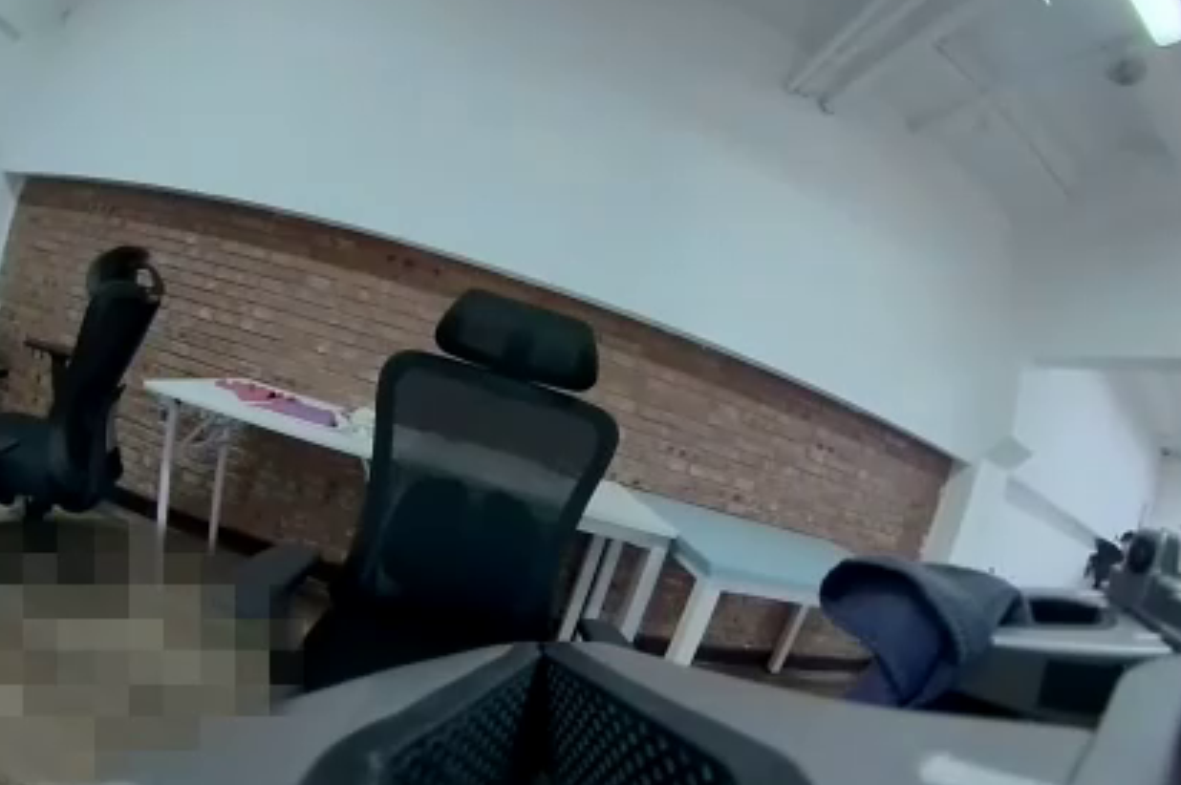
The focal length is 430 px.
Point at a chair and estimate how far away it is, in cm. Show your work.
Position in the image: (471, 511)
Opposite edges: (367, 481), (571, 540)
Span in pixels = √((571 - 367)² + (540 - 481)²) = 212 px
Actual span ≈ 42.7 cm
Depth = focal length · actual span / span in pixels = 430 · 42.7 / 212 = 86.6 cm
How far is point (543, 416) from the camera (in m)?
0.891
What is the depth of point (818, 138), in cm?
150.8
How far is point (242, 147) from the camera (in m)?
1.294
